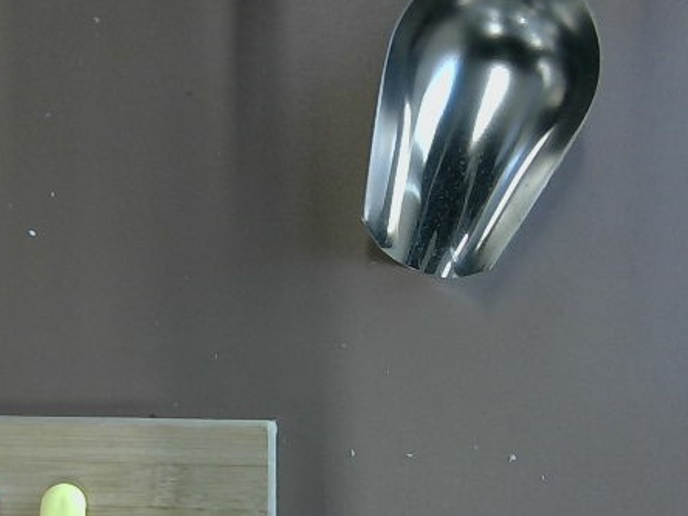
Find the depth of the spot at (385, 378). Measure in cm. approx. 36.3 centimeters
I need to know if the spot at (211, 315) is closer than 29 centimeters to the camera. Answer yes or no. no
Tell me the distance between the spot at (211, 315) and the spot at (578, 113). Measure in cm. approx. 20.5 centimeters
How far is the spot at (411, 126) from me, looking through this camera? Measure in cm. approx. 34.4 centimeters
What's the camera depth reading for the spot at (482, 245)? Measure in cm. approx. 34.2 centimeters
How far from the spot at (482, 245) is the spot at (76, 106)? Measure in cm. approx. 22.7 centimeters
